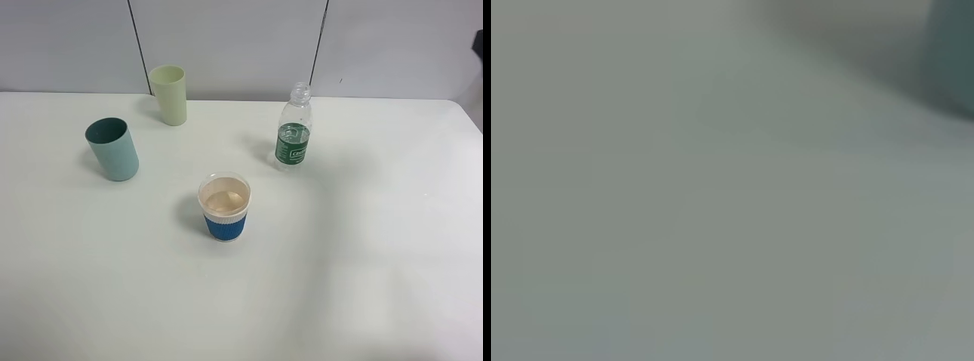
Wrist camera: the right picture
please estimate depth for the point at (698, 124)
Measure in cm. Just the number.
38.5

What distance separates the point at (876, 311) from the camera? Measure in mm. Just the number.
334

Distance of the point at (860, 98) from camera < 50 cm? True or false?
true

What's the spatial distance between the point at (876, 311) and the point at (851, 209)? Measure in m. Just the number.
0.045

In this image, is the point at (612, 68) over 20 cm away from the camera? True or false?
true

